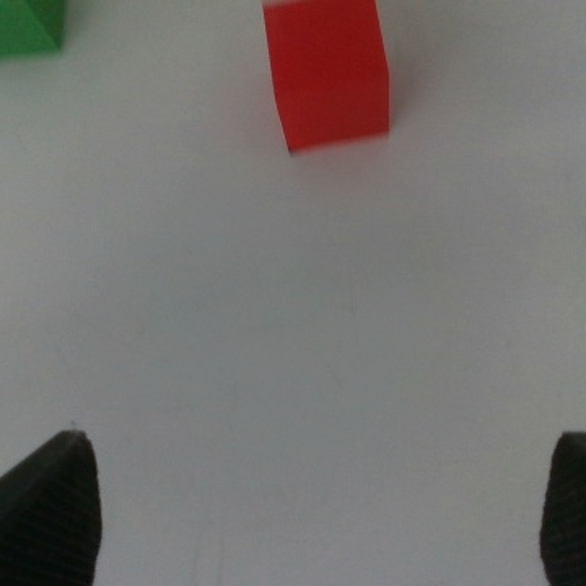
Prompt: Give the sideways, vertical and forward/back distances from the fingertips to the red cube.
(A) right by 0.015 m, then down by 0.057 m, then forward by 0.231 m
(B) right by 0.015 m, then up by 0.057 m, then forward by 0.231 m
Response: (B) right by 0.015 m, then up by 0.057 m, then forward by 0.231 m

